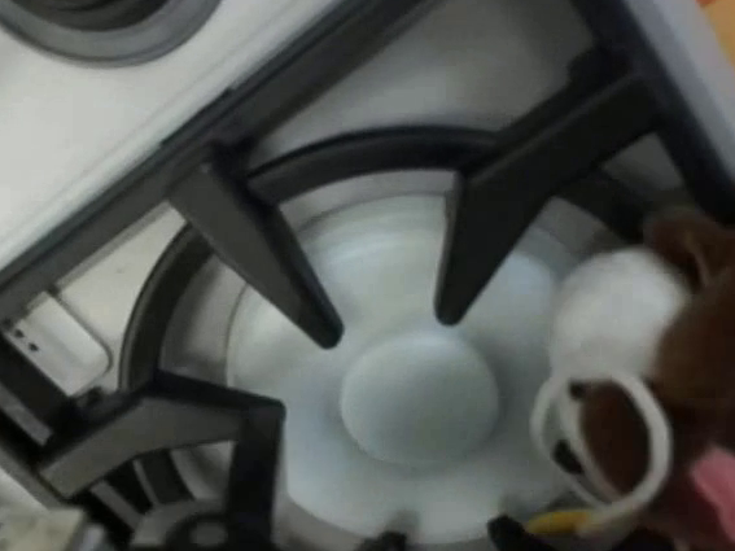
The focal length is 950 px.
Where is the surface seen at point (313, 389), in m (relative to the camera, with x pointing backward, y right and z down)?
(-0.186, -0.011, 0.023)

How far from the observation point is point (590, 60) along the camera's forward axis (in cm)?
15.5

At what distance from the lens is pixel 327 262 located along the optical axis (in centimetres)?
17.4

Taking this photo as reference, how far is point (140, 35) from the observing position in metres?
0.162

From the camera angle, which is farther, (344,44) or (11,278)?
(11,278)

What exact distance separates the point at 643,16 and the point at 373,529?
113mm

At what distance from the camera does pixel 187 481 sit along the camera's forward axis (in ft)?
0.661

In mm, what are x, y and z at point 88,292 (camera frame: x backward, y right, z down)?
(-191, -56, 4)

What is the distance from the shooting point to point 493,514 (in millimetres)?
194

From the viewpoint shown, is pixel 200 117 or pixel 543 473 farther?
pixel 543 473

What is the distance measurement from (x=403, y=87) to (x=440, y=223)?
0.079 feet

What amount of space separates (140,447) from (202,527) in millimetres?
69

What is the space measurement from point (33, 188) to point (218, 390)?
0.168ft

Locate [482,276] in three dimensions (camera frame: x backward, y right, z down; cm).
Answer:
(-16.0, 1.9, 0.0)

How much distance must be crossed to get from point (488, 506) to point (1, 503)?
11.4 cm

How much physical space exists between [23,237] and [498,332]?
93mm

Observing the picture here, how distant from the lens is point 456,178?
0.159 metres

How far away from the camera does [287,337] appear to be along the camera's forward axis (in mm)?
182

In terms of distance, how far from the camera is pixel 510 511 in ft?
0.636

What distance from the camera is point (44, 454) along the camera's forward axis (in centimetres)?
19.3

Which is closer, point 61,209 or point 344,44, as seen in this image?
point 344,44
